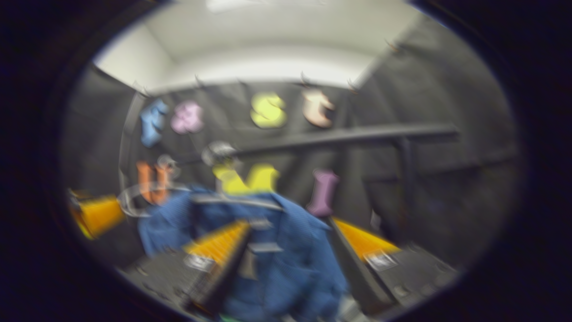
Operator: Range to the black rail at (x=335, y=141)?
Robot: about 12.8 cm
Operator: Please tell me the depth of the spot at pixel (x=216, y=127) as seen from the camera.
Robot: about 77.2 cm
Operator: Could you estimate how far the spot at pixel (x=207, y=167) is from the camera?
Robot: about 81.4 cm
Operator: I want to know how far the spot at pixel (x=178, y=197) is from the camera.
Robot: about 17.1 cm
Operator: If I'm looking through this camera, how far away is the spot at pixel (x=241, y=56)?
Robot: about 110.6 cm
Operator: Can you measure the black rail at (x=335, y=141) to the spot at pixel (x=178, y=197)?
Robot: about 20.6 cm
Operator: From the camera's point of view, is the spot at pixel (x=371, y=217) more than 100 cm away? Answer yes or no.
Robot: no
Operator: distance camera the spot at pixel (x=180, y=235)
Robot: about 15.4 cm
